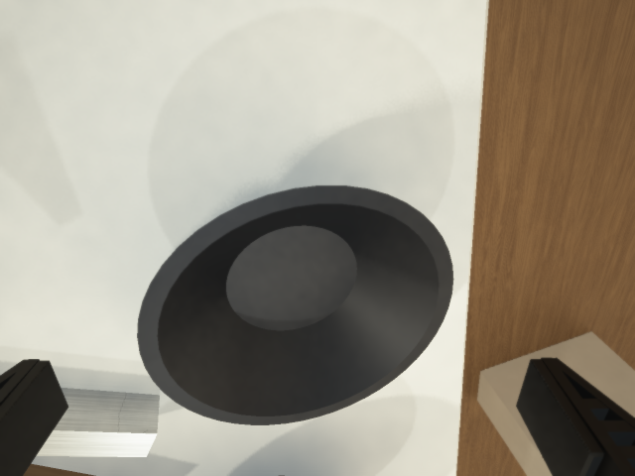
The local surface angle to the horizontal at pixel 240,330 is 48°.
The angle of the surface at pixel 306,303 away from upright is 90°.
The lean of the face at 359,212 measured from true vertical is 42°.
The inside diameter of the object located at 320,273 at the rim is 73 millimetres.
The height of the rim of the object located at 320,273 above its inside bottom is 19 millimetres.
